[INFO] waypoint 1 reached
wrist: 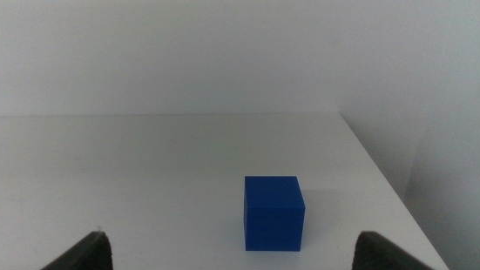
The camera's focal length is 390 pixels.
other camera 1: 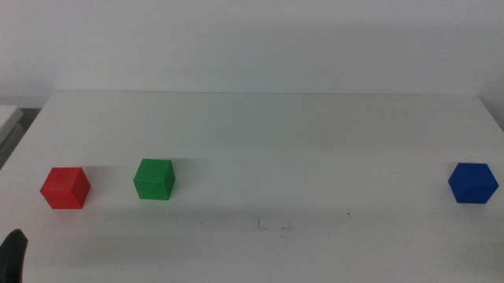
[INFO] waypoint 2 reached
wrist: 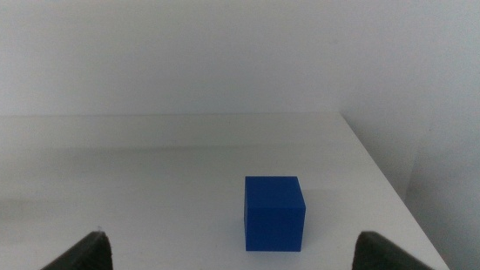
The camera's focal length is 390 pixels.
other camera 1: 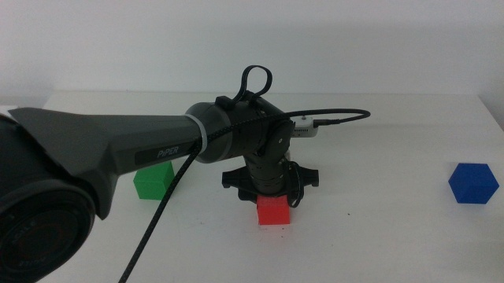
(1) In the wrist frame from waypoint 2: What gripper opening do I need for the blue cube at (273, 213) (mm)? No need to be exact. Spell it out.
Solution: fifty millimetres
